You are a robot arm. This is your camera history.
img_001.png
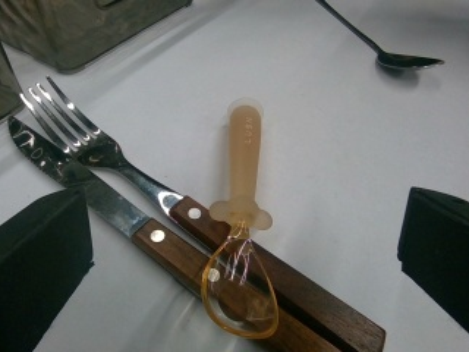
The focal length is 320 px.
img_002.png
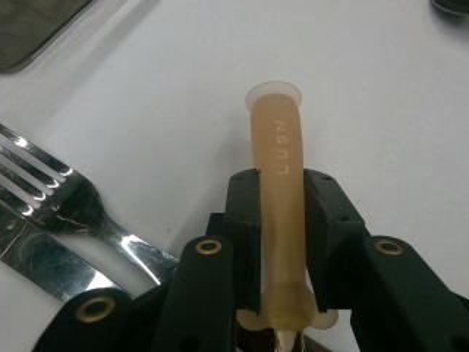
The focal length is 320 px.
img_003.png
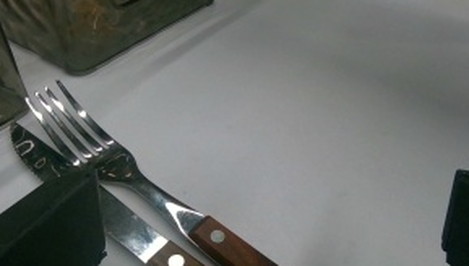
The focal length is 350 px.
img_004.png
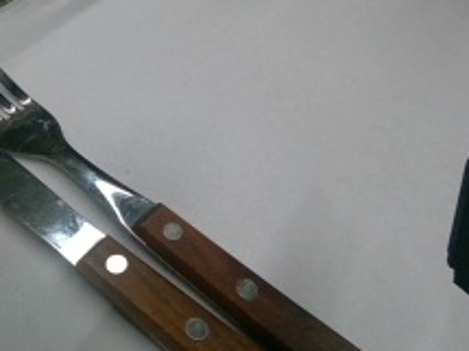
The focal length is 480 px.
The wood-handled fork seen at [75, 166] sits 6 inches from the camera.
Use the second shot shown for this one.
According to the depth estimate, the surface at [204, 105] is 6 inches from the camera.
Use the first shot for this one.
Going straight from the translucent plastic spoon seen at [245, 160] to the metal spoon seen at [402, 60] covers 7 inches.
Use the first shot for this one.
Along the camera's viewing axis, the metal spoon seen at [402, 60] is 10 inches out.
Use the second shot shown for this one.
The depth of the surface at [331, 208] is 3 inches.
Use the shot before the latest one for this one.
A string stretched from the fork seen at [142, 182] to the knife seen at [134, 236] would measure 1 inch.
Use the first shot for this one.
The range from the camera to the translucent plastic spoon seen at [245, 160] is 6 inches.
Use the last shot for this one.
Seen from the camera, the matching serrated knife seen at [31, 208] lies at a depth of 5 inches.
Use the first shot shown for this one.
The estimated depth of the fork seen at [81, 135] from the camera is 7 inches.
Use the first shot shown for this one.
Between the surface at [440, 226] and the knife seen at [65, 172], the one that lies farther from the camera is the knife seen at [65, 172].
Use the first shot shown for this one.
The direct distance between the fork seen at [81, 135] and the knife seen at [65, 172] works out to 1 inch.
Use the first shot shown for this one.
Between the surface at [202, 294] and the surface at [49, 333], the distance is 2 inches.
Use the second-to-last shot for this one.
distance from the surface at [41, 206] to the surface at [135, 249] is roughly 3 inches
